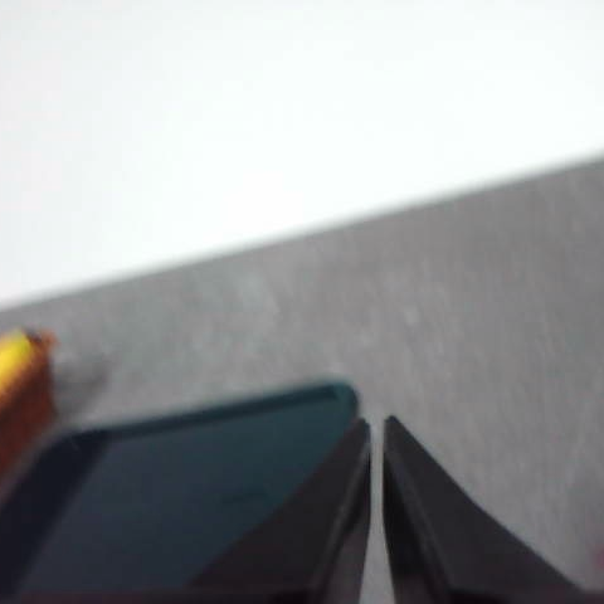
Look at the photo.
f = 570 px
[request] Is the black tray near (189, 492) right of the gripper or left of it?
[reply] My answer: left.
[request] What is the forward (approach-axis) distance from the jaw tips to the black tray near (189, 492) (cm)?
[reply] About 20.1 cm, forward only.
